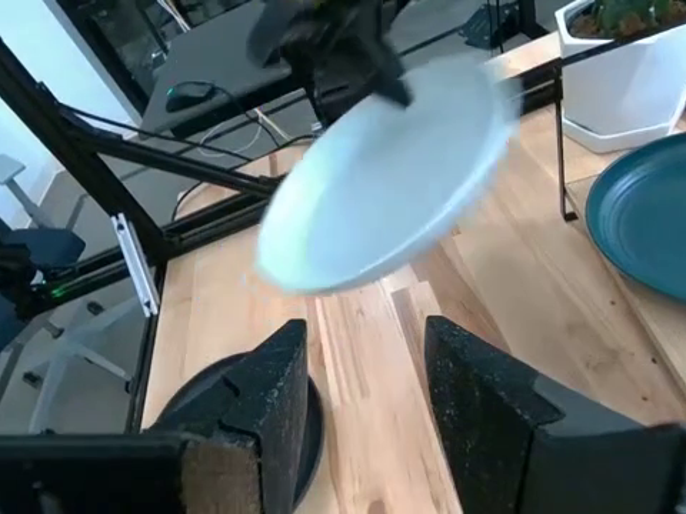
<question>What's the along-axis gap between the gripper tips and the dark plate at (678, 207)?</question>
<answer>The dark plate at (678, 207) is 0.283 m ahead.</answer>
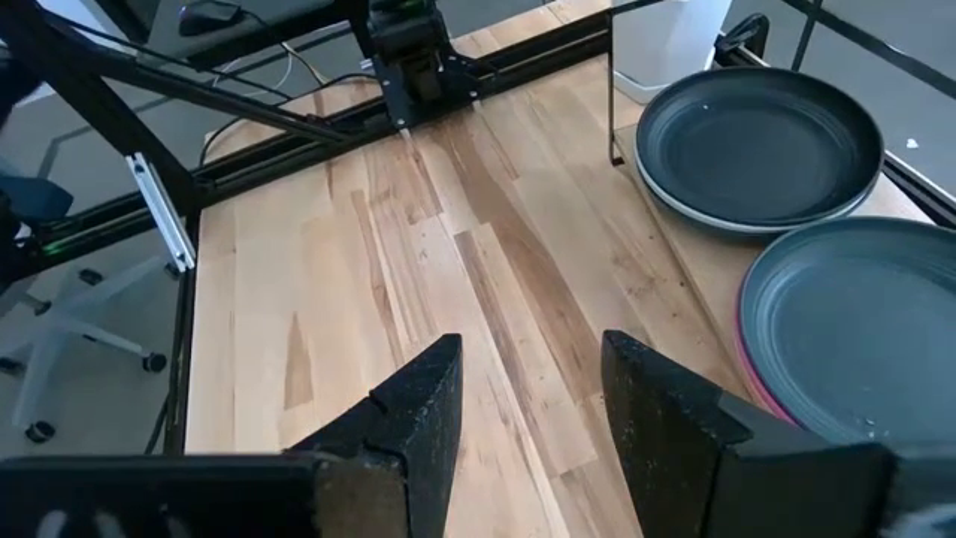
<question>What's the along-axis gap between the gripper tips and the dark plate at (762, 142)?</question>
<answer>The dark plate at (762, 142) is 0.367 m ahead.</answer>
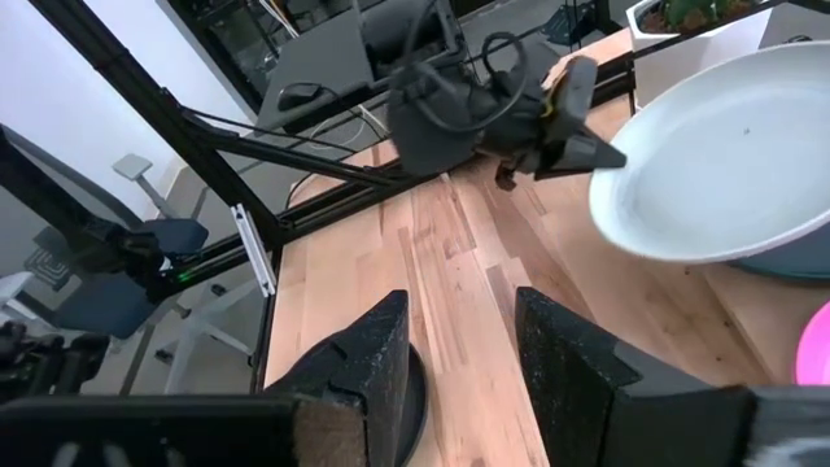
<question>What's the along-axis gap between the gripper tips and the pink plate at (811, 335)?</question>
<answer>The pink plate at (811, 335) is 0.129 m ahead.</answer>
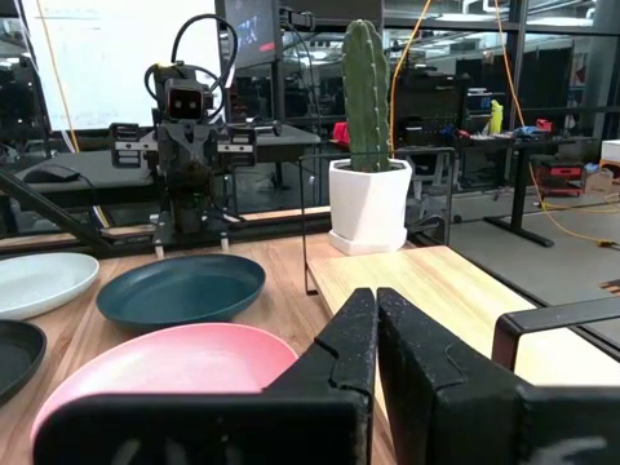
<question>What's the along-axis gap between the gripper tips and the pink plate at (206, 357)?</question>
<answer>The pink plate at (206, 357) is 0.257 m ahead.</answer>
